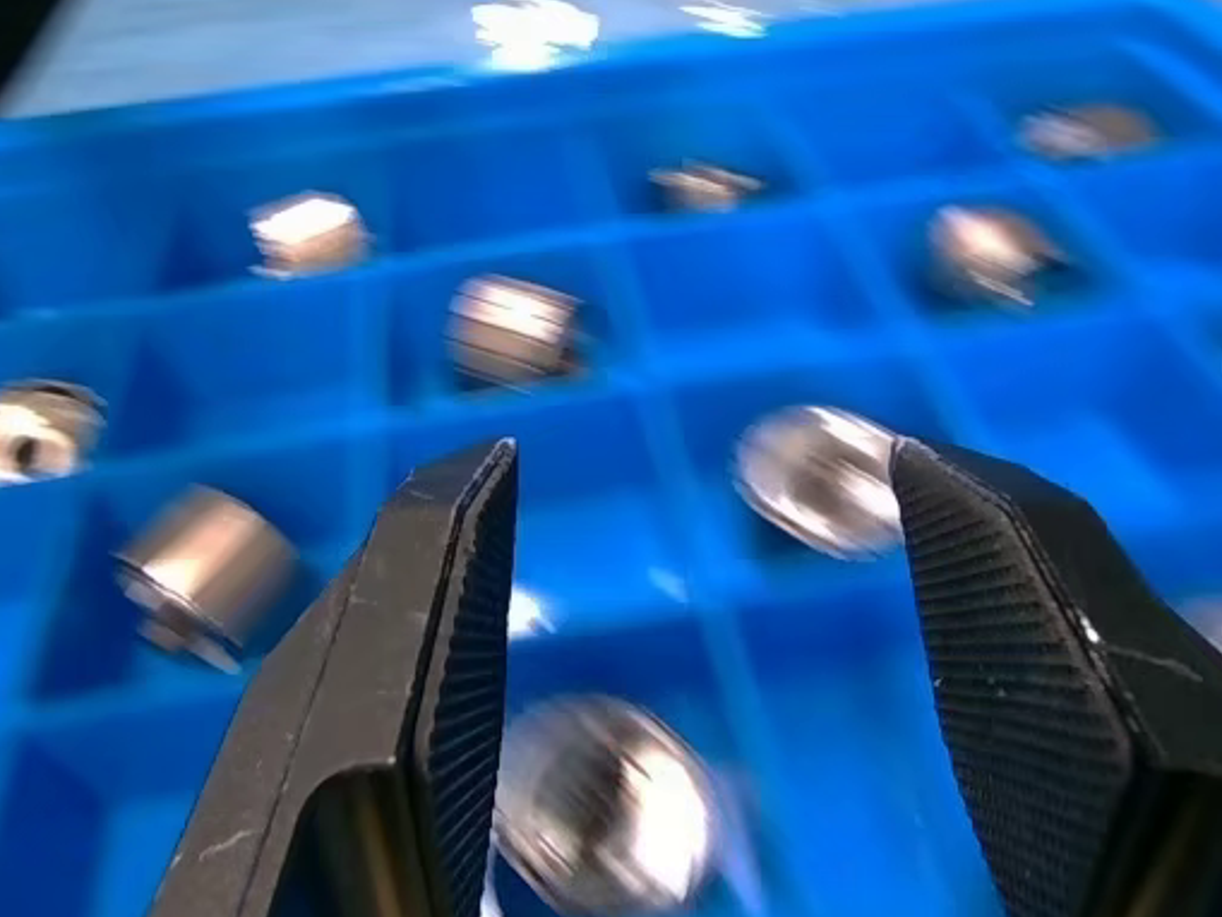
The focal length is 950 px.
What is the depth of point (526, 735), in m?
0.145
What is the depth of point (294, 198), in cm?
23.6
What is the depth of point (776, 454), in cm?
17.9
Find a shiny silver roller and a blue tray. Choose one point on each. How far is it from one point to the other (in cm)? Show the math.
Shiny silver roller: pixel (210, 570), depth ≈ 16.2 cm
Blue tray: pixel (22, 750), depth ≈ 13.9 cm
Gap in the image plane ≈ 2.9 cm
Depth gap = 16.2 − 13.9 = 2.3 cm
Total distance = √(gap in the image plane² + depth gap²) = √(2.9² + 2.3²) = 3.7 cm
